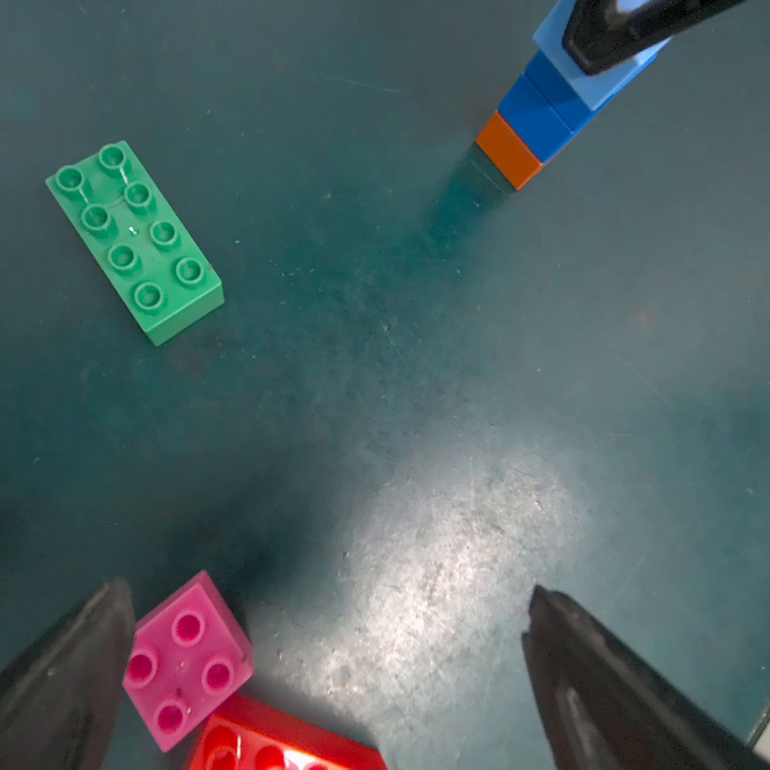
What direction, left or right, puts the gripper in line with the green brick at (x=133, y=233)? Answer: left
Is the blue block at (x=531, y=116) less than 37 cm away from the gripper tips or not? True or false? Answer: true
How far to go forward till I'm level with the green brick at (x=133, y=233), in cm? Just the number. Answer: 9.3
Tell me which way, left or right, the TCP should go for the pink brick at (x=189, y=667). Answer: left
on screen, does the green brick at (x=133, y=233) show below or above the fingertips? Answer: above
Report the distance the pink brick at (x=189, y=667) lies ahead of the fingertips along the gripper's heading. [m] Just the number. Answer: 0.016
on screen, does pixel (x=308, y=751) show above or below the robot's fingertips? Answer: below
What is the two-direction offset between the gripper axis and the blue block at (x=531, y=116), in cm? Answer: 8.2 right, 9.7 up
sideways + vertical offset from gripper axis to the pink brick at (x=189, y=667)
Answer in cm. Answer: 4.3 left, 4.3 down
